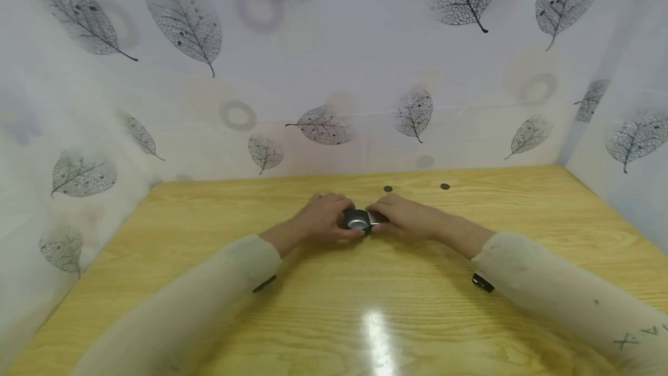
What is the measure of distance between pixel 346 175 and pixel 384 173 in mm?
93

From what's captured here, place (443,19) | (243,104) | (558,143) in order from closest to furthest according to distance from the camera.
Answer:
1. (443,19)
2. (243,104)
3. (558,143)

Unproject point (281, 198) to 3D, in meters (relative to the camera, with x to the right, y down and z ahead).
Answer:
(-0.116, 0.027, 0.591)

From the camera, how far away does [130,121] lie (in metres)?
0.533

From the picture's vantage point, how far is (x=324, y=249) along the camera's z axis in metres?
0.482

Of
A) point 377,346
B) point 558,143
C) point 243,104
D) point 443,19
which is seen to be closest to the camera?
point 377,346

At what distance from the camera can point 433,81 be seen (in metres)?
0.483

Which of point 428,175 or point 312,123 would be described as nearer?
point 312,123

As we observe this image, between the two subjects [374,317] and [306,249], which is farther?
[306,249]

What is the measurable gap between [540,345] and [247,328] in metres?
0.399

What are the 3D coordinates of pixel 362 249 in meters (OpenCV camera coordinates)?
(0.053, 0.123, 0.476)

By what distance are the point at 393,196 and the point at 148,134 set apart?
51.9 centimetres

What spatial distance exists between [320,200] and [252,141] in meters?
0.234

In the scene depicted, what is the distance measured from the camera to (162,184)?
2.139 feet

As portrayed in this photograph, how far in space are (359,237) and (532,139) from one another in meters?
0.458

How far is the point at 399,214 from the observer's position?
43.3cm

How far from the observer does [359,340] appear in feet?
1.190

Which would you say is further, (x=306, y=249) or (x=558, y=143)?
(x=558, y=143)

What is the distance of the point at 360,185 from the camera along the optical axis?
60.8 centimetres

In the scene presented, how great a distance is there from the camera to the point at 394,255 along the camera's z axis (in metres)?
0.461

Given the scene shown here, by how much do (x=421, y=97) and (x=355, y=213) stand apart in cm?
28.0

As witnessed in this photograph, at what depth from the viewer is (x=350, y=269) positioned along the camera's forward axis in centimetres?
44.7

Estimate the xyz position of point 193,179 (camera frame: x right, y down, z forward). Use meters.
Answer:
(-0.338, -0.024, 0.644)
